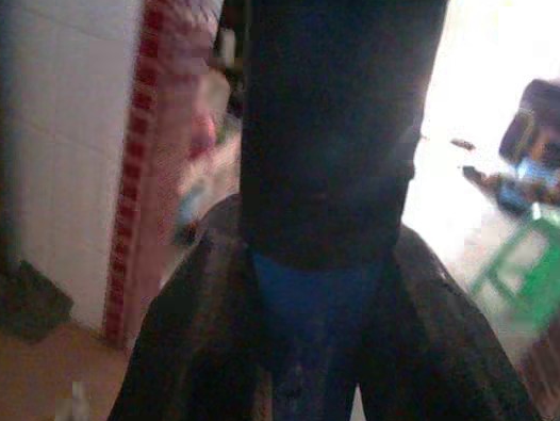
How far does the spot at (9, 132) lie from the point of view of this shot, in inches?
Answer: 37.4 inches
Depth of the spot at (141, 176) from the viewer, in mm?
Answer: 883 millimeters
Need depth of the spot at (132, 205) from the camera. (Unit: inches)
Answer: 35.8 inches
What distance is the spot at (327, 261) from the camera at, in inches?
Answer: 2.6 inches
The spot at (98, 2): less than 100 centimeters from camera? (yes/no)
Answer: yes
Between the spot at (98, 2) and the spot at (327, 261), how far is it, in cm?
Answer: 90.3 centimeters
